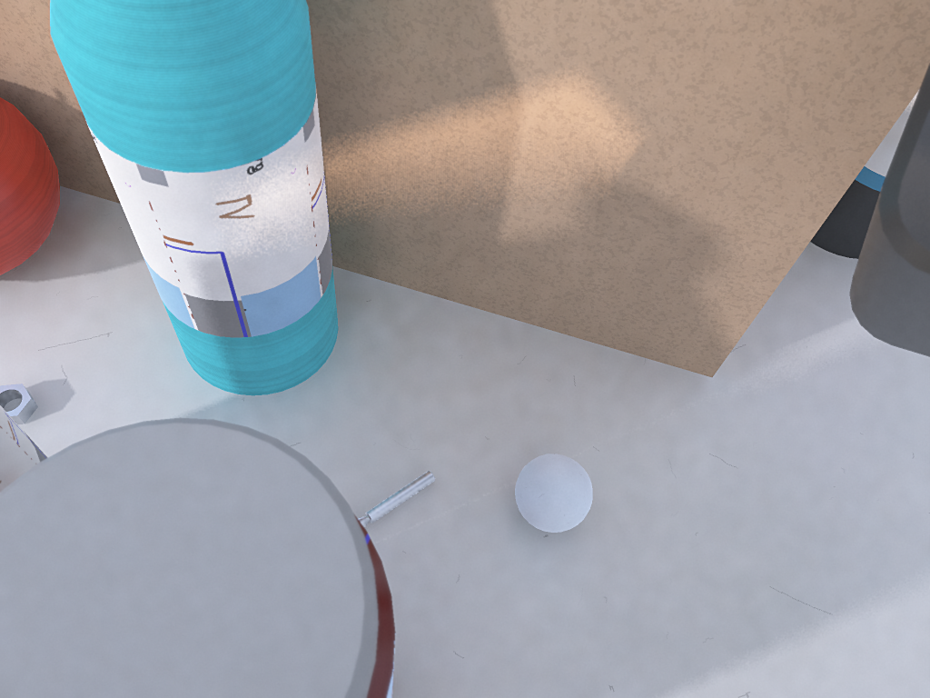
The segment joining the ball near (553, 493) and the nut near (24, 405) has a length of 18.6 cm.
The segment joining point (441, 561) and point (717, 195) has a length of 14.8 cm.
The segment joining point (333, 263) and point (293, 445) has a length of 8.3 cm.
